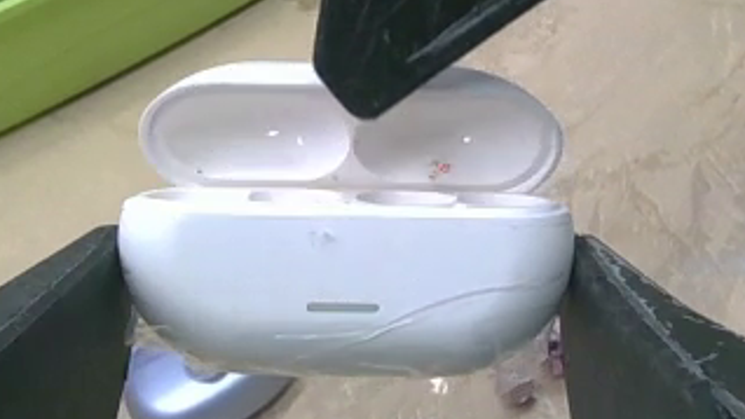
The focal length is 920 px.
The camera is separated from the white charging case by 126 millimeters.
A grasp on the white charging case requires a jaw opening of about 38 millimeters.
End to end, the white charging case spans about 64 millimeters.
